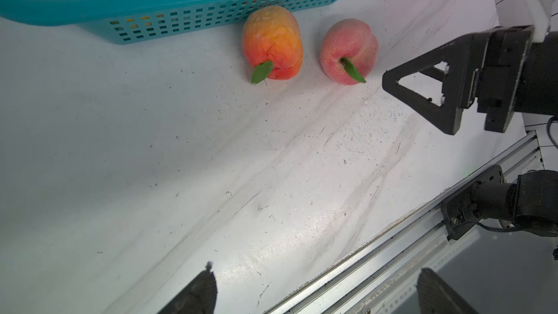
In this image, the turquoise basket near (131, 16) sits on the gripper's left.
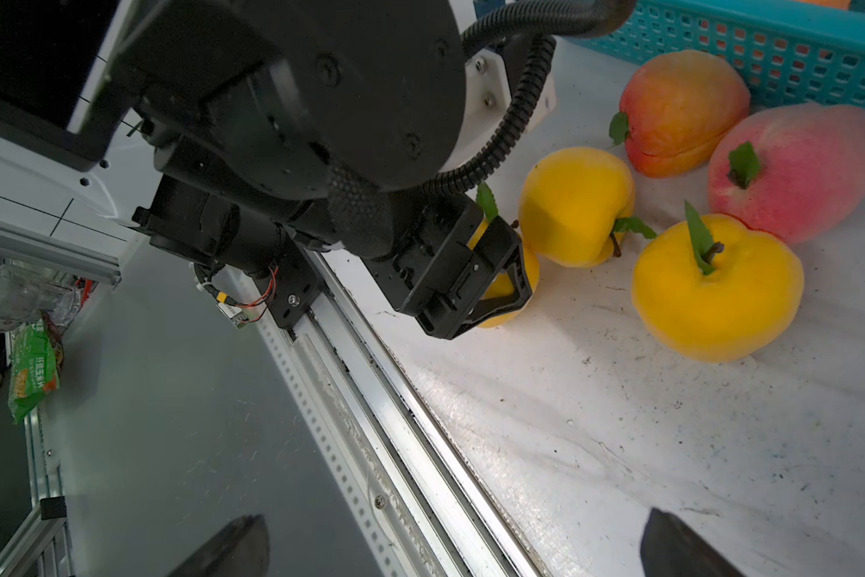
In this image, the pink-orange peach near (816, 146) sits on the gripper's right.
